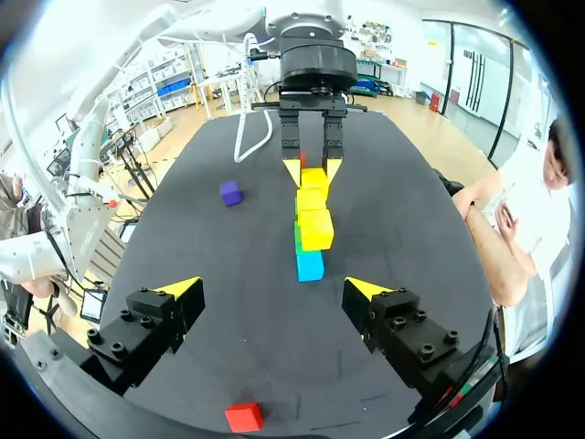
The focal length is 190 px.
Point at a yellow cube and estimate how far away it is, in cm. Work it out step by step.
Position in the image: (317, 226)
Endpoints: (314, 211), (318, 250)
Size in pixels = √((318 - 314)² + (250 - 211)²) = 39 px
Physical size ≈ 4.0 cm
Distance = focal length × physical size / size in pixels = 190 × 4.0 / 39 = 19.5 cm
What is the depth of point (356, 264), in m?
0.243
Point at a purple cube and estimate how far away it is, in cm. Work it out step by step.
Position in the image: (228, 189)
Endpoints: (226, 182), (235, 203)
Size in pixels = √((235 - 226)² + (203 - 182)²) = 23 px
Physical size ≈ 4.1 cm
Distance = focal length × physical size / size in pixels = 190 × 4.1 / 23 = 33.9 cm
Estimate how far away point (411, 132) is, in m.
2.091
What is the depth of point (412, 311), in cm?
6.1
